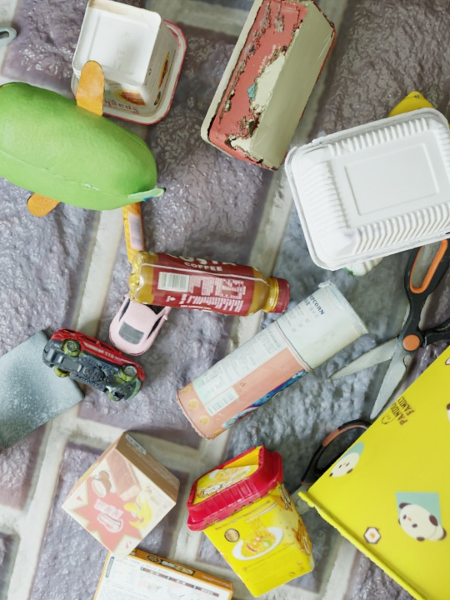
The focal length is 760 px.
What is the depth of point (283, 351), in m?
0.808
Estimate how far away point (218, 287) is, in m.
0.812
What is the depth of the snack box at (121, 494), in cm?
87.6
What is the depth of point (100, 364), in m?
0.856
